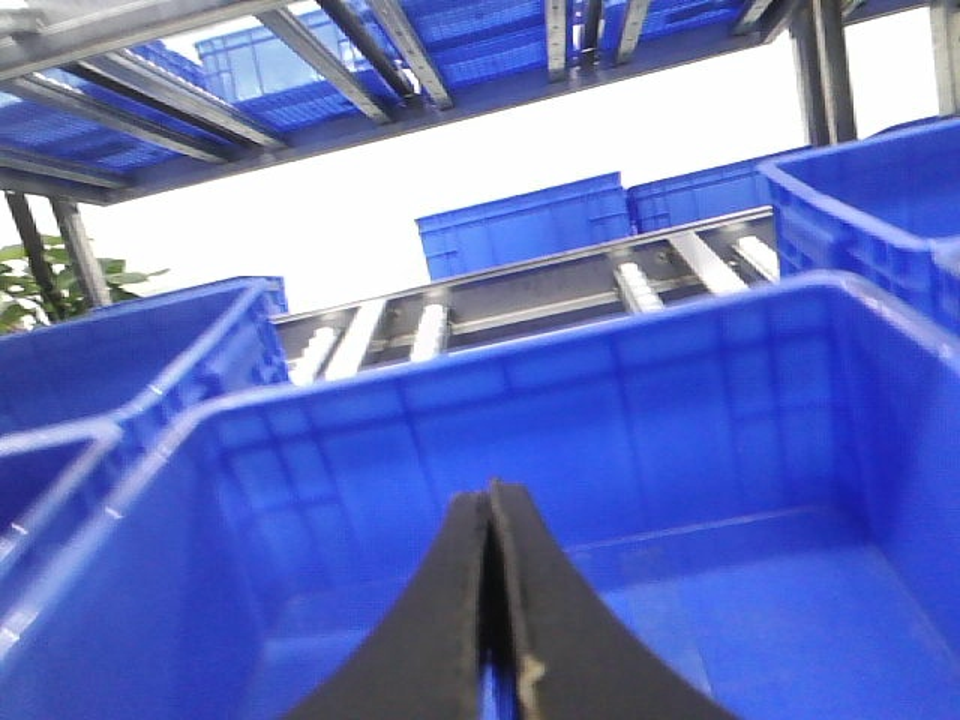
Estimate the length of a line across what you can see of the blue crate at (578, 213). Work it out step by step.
Physical span ≈ 41.7 cm
Edges: (425, 249), (625, 203)
Apparent span = √((625 − 425)² + (249 − 203)²) = 205 px
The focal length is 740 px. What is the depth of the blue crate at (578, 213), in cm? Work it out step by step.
Depth = focal length × physical span ÷ apparent span = 740 × 41.7 ÷ 205 = 150.5 cm
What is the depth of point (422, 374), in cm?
47.1
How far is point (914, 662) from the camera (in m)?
0.381
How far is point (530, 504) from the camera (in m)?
0.107
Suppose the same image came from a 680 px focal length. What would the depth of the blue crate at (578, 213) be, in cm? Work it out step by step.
Depth = focal length × physical span ÷ apparent span = 680 × 41.7 ÷ 205 = 138.3 cm
